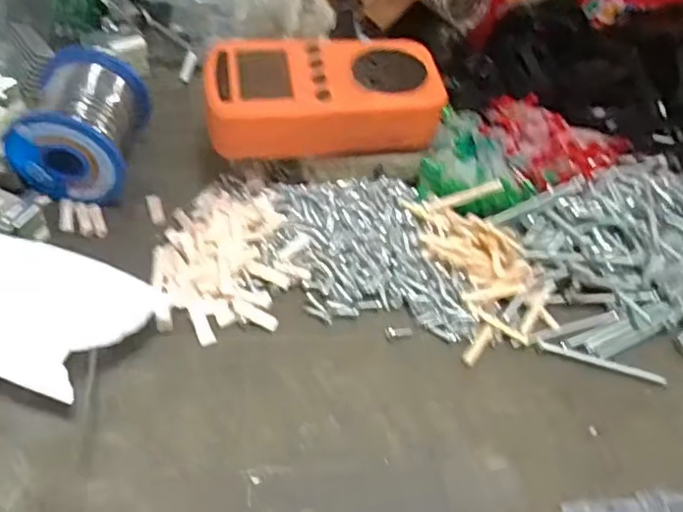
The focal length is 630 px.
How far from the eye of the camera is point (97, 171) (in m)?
0.333

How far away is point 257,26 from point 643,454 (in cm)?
33.9

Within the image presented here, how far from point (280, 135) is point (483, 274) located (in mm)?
131

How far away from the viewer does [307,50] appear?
353 millimetres

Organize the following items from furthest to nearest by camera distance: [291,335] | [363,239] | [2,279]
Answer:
[363,239]
[291,335]
[2,279]

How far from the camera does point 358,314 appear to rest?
1.066ft

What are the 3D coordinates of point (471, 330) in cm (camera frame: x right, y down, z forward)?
(6.6, 3.8, 32.8)

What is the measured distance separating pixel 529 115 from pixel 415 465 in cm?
22.1

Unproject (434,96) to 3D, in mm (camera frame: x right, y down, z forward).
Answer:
(50, -86, 346)

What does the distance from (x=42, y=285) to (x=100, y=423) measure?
0.221 feet

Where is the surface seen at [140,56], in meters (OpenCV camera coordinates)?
(-0.137, -0.135, 0.418)

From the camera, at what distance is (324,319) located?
1.059 ft

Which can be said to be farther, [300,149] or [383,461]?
[300,149]

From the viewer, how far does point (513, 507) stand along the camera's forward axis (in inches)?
10.92

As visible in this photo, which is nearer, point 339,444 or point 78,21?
point 339,444

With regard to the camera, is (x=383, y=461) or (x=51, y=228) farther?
(x=51, y=228)

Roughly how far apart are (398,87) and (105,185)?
17.0cm

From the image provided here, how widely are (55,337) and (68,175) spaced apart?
10.9 centimetres

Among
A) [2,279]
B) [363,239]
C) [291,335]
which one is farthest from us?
[363,239]

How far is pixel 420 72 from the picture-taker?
35.5 cm

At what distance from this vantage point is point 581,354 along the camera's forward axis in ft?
1.069

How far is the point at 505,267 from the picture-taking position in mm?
342

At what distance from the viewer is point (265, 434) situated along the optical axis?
283 millimetres
